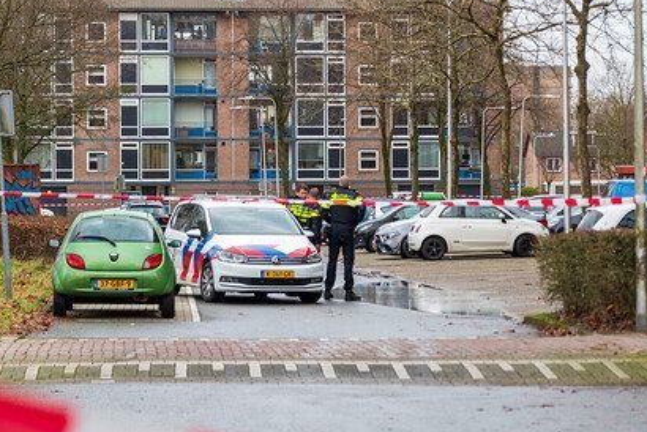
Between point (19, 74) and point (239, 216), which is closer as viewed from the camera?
point (239, 216)

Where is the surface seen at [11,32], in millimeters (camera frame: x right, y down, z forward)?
(-8040, -4743, 41419)

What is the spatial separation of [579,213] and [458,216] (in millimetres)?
3913

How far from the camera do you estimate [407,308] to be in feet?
75.5

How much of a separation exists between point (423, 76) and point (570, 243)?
1391 inches

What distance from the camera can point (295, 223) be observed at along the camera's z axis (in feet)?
82.4

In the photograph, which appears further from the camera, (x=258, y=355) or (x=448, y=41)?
(x=448, y=41)

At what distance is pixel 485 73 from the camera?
47.5 metres

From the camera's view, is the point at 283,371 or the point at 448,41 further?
the point at 448,41

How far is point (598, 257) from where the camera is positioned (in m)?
18.1

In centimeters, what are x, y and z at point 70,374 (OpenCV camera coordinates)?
(-209, 131, 1319)

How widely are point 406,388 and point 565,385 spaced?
136 centimetres

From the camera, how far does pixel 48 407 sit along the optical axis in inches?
125

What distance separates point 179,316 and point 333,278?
4.50 m

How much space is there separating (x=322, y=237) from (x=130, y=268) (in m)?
15.9

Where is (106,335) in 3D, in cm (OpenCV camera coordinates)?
(-242, 133, 1778)

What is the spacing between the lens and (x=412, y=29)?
46189 mm

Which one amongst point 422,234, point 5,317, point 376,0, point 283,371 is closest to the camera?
point 283,371

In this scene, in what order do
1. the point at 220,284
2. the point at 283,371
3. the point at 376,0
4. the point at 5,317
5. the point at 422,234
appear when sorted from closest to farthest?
the point at 283,371
the point at 5,317
the point at 220,284
the point at 422,234
the point at 376,0

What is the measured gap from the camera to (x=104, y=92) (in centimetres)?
5748

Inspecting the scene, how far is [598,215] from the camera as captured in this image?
114 ft

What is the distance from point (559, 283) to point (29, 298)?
7551 mm

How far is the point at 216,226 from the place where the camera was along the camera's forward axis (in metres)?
24.6
